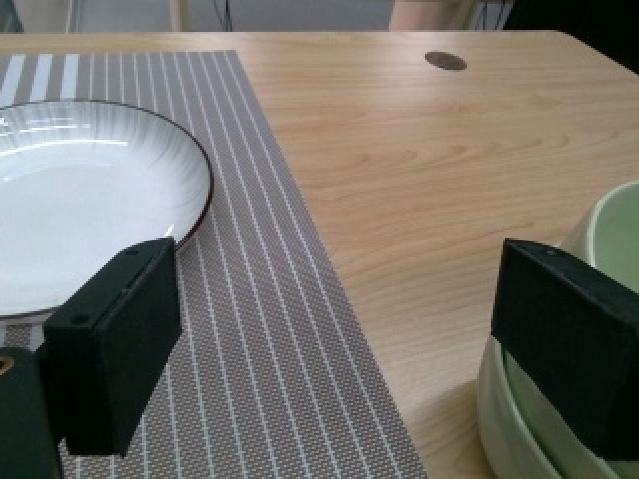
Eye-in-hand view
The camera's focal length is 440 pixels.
Q1. Is the spot at pixel <398, 244> nearer to the point the photo was taken from than the spot at pixel <412, 460>? Write 1 for yes and 0 for no.
A1. 0

Q2. Which lies at the greater depth: the spot at pixel <492, 372> or the spot at pixel <530, 22>?
A2. spot at pixel <530, 22>

Q3. Which is more close to camera, the spot at pixel <542, 232> or the spot at pixel <186, 52>?
A3. spot at pixel <542, 232>

Q4. What distance is the spot at pixel <176, 192> from the camera at in centimeters? No need to be exact. Digits only.
A4. 27

